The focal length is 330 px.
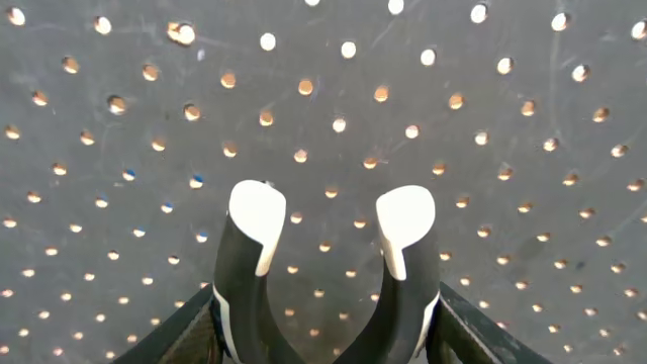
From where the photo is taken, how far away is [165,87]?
0.368 feet

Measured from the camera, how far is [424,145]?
12.1 centimetres

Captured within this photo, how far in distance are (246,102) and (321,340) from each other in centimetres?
12.0

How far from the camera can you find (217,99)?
114 millimetres

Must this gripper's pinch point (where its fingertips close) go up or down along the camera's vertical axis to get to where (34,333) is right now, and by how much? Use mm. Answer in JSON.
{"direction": "down", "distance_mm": 39}

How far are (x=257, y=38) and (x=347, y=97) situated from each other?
3.5cm

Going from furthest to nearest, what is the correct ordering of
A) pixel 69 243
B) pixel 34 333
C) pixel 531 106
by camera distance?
1. pixel 34 333
2. pixel 69 243
3. pixel 531 106

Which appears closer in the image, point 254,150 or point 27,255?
point 254,150

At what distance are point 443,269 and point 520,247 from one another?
0.110ft

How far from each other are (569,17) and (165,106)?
13.7 centimetres

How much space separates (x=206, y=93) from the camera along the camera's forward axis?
11.3cm

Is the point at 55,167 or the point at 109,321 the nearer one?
the point at 55,167

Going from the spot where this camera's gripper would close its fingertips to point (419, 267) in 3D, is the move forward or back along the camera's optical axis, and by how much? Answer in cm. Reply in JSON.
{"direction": "back", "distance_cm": 2.5}

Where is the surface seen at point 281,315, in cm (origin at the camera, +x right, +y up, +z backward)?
(-1.7, -6.3, -15.5)

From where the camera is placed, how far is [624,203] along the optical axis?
13.2 cm

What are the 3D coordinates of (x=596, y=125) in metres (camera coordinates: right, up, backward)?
(0.103, 0.021, -0.119)

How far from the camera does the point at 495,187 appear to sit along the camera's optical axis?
0.128 meters

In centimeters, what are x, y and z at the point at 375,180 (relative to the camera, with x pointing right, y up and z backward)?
(2.3, 0.1, -12.6)

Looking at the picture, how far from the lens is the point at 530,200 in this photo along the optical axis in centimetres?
13.1

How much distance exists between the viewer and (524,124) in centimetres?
11.8

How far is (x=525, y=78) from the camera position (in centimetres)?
11.2

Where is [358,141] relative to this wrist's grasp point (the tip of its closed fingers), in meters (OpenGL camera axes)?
(0.015, 0.051, -0.024)

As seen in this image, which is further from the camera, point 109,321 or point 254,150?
point 109,321

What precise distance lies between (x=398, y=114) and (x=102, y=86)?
103 mm

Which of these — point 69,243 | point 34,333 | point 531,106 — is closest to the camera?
point 531,106

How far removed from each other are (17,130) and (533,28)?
182 millimetres

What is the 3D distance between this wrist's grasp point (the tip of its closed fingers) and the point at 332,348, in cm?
8.4
